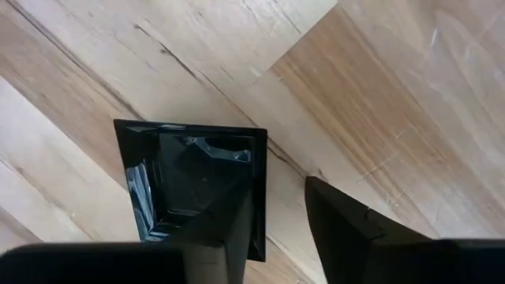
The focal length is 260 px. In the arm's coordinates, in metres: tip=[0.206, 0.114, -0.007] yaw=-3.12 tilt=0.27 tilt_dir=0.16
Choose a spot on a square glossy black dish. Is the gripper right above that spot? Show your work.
Square glossy black dish: pixel (189, 181)
Going straight down, the gripper lands at: (284, 179)
Gap right in the picture ≈ -0.043 m
Gap up in the picture ≈ -0.004 m
Picture right, in the arm's axes = (cos(yaw), sin(yaw)) = (cos(-3.12), sin(-3.12)) = (-1.000, -0.022)
Picture up, in the arm's axes = (-sin(yaw), cos(yaw)) = (0.022, -1.000)
Move = gap right × picture right + gap up × picture up = -0.043 × (-1.000, -0.022) + (-0.004) × (0.022, -1.000) = (0.043, 0.005) m
Target = tip + move = (0.206, 0.114) + (0.043, 0.005) = (0.249, 0.119) m
Length of the move = √(0.043² + 0.005²) = 0.043 m
Lined up (within 0.02 m)? 0.043 ≥ 0.02, so no
